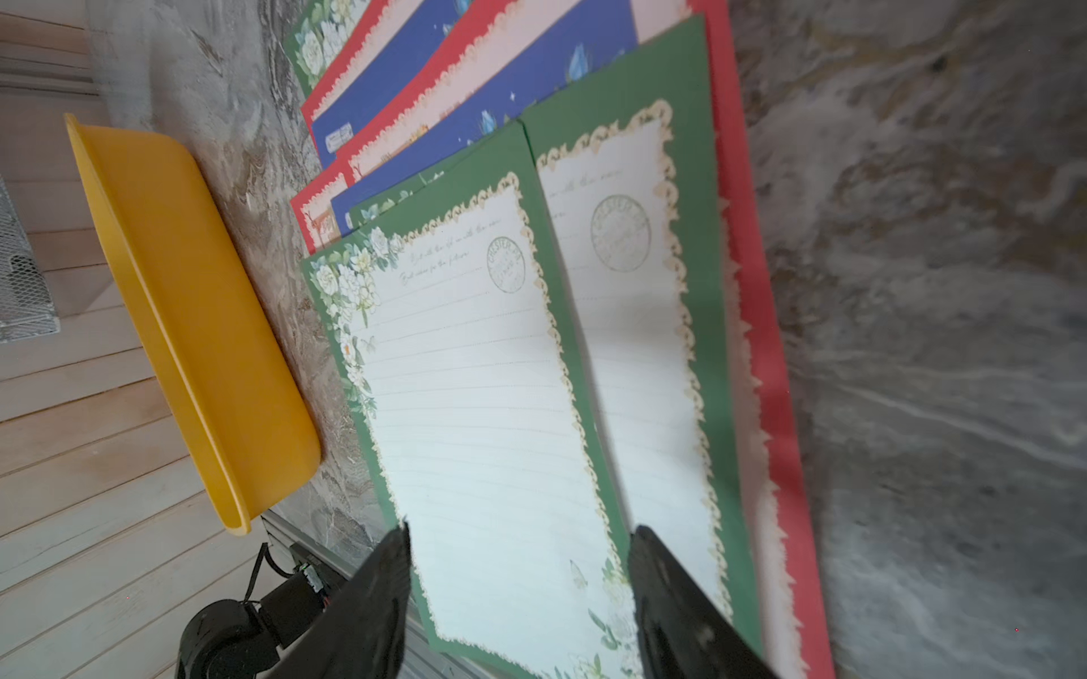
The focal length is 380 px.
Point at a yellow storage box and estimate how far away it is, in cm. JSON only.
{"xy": [183, 281], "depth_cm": 29.0}
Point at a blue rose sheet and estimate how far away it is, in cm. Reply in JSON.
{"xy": [594, 34], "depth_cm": 9.5}
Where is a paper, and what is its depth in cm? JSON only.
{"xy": [439, 298], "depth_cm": 16.8}
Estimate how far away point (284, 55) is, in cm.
19.9
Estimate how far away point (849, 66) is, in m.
0.071
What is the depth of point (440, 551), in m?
0.241
